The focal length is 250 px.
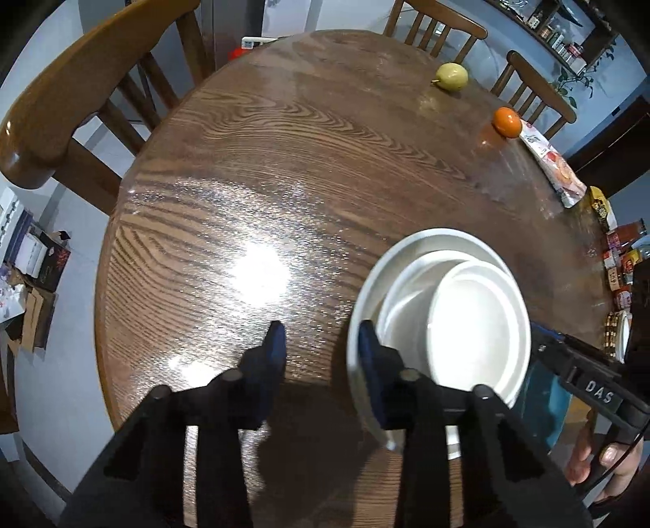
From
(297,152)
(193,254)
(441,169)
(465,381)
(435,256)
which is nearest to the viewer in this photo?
(465,381)

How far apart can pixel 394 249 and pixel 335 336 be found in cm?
7.4

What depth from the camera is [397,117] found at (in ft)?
0.83

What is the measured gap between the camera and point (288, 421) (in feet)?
0.46

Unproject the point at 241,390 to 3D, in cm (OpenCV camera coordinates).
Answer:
(-2.9, 4.3, 7.4)

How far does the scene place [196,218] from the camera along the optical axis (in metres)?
0.17

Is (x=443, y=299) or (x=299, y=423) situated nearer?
(x=443, y=299)

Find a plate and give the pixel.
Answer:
(365, 293)

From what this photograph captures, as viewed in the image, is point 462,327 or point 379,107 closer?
point 462,327

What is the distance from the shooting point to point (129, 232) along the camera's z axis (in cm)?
15.1

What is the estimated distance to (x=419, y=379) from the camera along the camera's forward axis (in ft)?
0.24

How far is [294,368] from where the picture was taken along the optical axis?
0.496ft

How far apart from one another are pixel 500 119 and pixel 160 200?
49.6 centimetres

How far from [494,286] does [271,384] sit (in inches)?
5.02

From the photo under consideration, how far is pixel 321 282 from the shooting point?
6.80 inches

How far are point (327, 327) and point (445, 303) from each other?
0.268 ft

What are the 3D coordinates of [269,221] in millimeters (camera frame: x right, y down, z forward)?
(-42, -33, 178)

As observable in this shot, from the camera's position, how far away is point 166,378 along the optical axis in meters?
0.13
